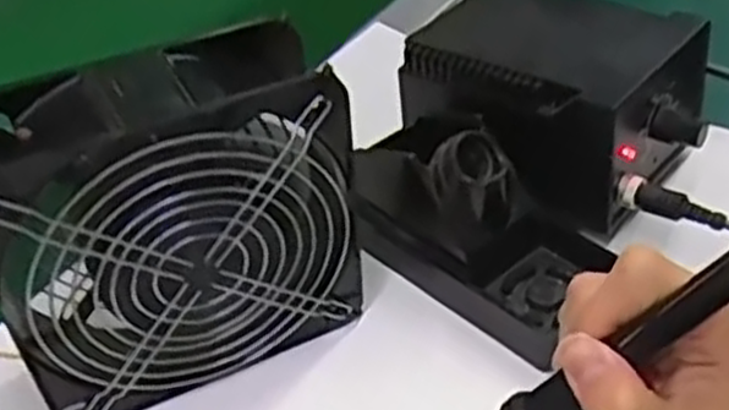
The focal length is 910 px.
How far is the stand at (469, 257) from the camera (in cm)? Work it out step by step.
Opposite edges: (355, 151), (564, 295)
Real size: about 13.3 cm
Size in the image = sqrt((564 - 355)^2 + (295 - 151)^2) = 254 px
Depth = focal length * real size / size in the image = 910 * 13.3 / 254 = 47.6 cm
